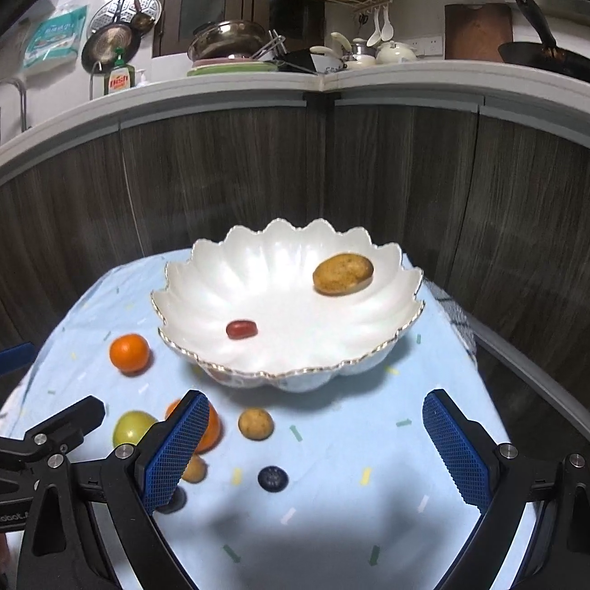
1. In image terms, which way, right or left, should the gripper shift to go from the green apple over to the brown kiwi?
right
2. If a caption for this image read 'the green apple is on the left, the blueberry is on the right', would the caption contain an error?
no
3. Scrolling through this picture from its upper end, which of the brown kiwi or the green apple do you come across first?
the brown kiwi
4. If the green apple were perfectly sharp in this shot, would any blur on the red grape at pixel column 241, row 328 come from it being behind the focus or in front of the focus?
behind the focus
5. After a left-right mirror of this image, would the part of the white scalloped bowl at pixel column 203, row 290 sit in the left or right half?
right
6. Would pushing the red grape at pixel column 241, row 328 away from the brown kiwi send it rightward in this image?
no
